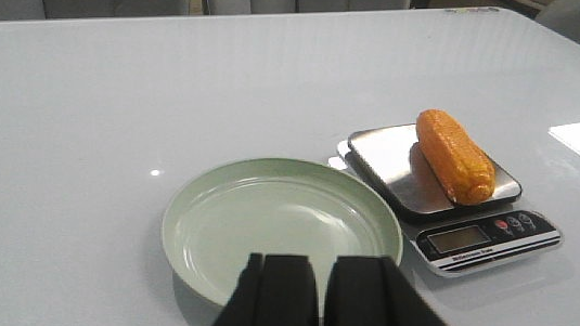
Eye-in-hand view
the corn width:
0.05 m
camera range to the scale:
0.46 m
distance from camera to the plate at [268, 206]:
0.49 m
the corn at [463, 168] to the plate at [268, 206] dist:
0.18 m
